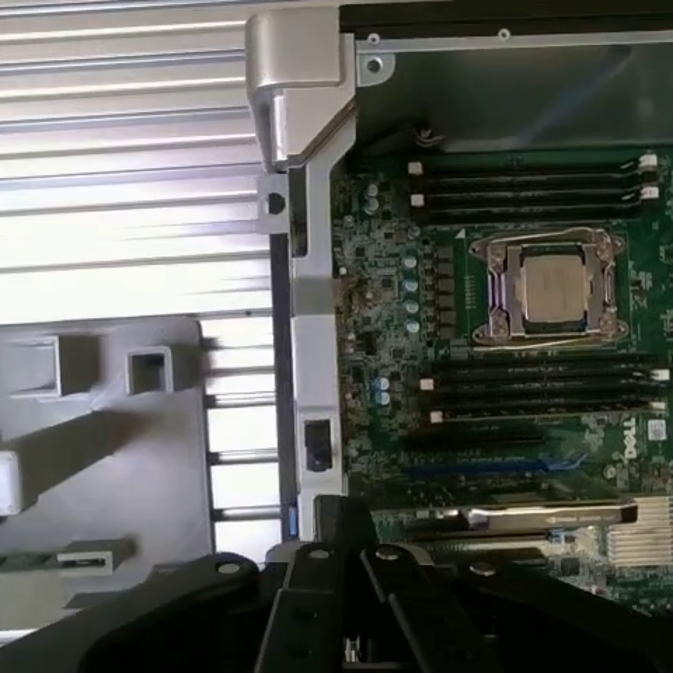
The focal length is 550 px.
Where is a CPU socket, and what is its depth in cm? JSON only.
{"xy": [550, 279], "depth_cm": 35.2}
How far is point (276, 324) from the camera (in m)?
0.38
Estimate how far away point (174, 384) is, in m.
0.34
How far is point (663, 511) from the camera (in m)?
0.35
